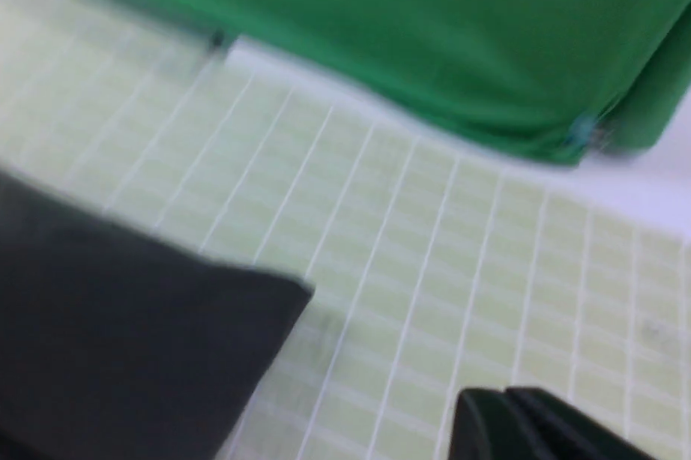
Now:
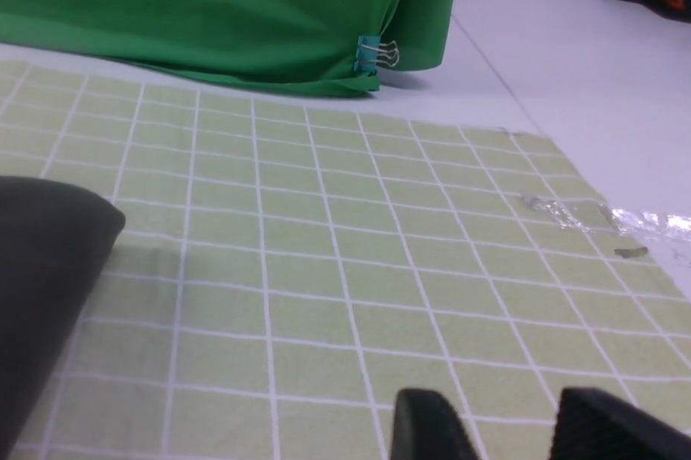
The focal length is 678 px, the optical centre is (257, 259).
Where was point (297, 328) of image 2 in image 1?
[403, 405]
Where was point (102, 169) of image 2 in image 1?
[315, 222]
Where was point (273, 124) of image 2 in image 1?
[464, 192]
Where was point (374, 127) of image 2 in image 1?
[554, 212]
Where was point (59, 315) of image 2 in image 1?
[256, 372]
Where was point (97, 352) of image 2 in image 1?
[273, 387]
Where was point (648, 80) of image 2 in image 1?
out of view
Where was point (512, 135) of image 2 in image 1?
[687, 244]
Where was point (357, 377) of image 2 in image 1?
[429, 455]
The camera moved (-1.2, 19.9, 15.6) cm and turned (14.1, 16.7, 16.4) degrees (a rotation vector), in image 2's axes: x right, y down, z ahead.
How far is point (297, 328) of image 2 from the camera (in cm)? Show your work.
In image 1: (403, 405)
Lens distortion: small
Corrected for the turn = (403, 405) rotated by (-14.1, -16.7, -16.4) degrees = (270, 562)
Shift in y = 562 − 328 = 234 px
Pixels from centre = 562 − 259 = 303 px
Depth = (focal length × move down − pixels from centre × move ahead) ÷ shift = (678 × 19.9 − 303 × 15.6) ÷ 234 = (13492.2 − 4726.8) ÷ 234 = 8765.4 ÷ 234 = 37.5 cm
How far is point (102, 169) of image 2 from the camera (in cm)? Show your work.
In image 1: (315, 222)
Lens distortion: small
Corrected for the turn = (315, 222) rotated by (-14.1, -16.7, -16.4) degrees = (128, 404)
Shift in y = 404 − 169 = 235 px
Pixels from centre = 404 − 259 = 145 px
Depth = (focal length × move down − pixels from centre × move ahead) ÷ shift = (678 × 19.9 − 145 × 15.6) ÷ 235 = (13492.2 − 2262) ÷ 235 = 11230.2 ÷ 235 = 47.8 cm
